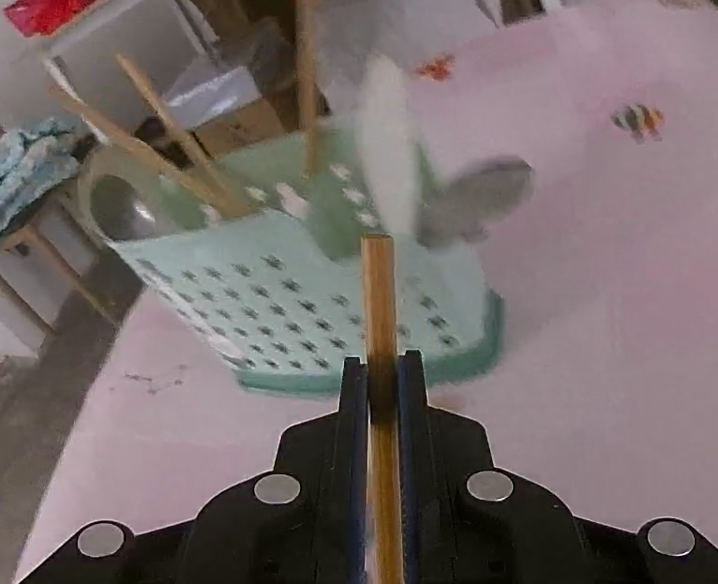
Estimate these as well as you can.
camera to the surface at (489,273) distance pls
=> Depth: 37.1 centimetres.
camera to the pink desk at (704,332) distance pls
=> Depth: 26.6 centimetres.
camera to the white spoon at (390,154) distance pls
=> Depth: 24.6 centimetres.
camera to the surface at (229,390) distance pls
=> Depth: 40.2 centimetres.
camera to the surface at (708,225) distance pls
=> Depth: 30.8 centimetres.
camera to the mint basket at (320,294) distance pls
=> Depth: 28.9 centimetres.
